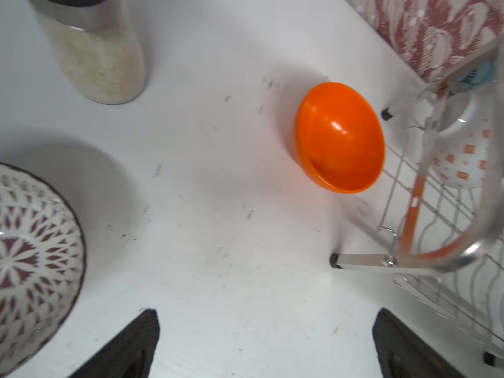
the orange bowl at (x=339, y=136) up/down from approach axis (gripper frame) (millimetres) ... 23 up
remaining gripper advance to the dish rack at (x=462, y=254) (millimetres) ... 50
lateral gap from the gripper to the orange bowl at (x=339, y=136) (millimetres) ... 93 to the right
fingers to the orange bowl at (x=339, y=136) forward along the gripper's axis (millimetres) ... 206
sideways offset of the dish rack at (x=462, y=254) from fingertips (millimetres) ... 131 to the right
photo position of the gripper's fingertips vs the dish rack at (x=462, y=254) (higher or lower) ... lower
